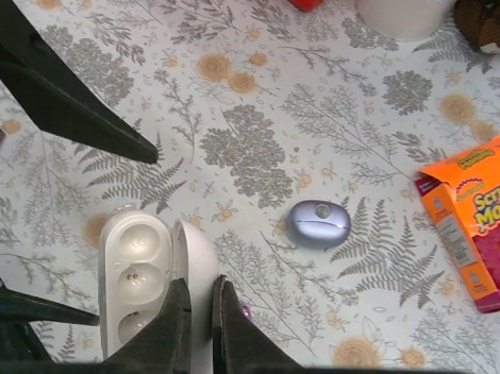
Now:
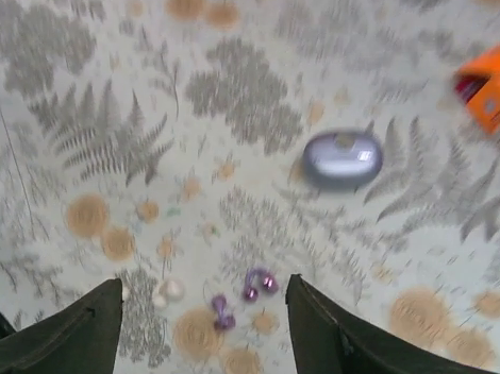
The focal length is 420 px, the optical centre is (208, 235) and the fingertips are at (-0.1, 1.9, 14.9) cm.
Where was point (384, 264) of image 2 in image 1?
[337, 313]
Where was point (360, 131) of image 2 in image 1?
[337, 202]
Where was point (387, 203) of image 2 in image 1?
[348, 265]
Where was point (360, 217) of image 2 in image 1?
[325, 272]
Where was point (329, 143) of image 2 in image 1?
[311, 208]
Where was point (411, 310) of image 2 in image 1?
[351, 353]
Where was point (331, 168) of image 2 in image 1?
[309, 228]
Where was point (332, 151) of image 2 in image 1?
[313, 215]
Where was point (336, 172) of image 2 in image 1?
[313, 233]
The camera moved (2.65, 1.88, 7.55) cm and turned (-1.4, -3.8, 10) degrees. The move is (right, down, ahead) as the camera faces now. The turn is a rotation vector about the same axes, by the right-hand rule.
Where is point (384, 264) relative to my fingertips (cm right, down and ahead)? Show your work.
Same point in image 1: (337, 313)
Lens distortion: small
Without the rotation = (337, 313) rotated by (1.4, 3.8, -10) degrees = (379, 278)
Parallax in y = 278 - 264 = 14 px
Pixels from centre = 278 - 235 = 43 px
Depth = (focal length * move down - pixels from centre * move ahead) / parallax = (420 * 1.88 - 43 * 7.55) / 14 = (789.6 - 324.65) / 14 = 464.95 / 14 = 33.2 cm
Right of the camera = (x - centre x) * depth / focal length = (384 - 208) * 33.2 / 420 = 13.9 cm
Down from the camera = (y - centre y) * depth / focal length = (264 - 235) * 33.2 / 420 = 2.3 cm
From the fingertips = (right, down, depth) - fingertips = (13.9, 2.3, 33.2) - (-0.1, 1.9, 14.9) = (14.0, 0.4, 18.3) cm
Between the fingers? no
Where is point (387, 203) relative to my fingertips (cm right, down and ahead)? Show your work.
Same point in image 1: (348, 265)
Lens distortion: small
Without the rotation = (348, 265) rotated by (1.4, 3.8, -10) degrees = (382, 228)
Parallax in y = 228 - 203 = 25 px
Pixels from centre = 228 - 235 = -7 px
Depth = (focal length * move down - pixels from centre * move ahead) / parallax = (420 * 1.88 - (-7) * 7.55) / 25 = (789.6 - (-52.85)) / 25 = 842.45 / 25 = 33.7 cm
Right of the camera = (x - centre x) * depth / focal length = (387 - 208) * 33.7 / 420 = 14.4 cm
Down from the camera = (y - centre y) * depth / focal length = (203 - 235) * 33.7 / 420 = -2.6 cm
From the fingertips = (right, down, depth) - fingertips = (14.4, -2.6, 33.7) - (-0.1, 1.9, 14.9) = (14.5, -4.5, 18.8) cm
Between the fingers? no
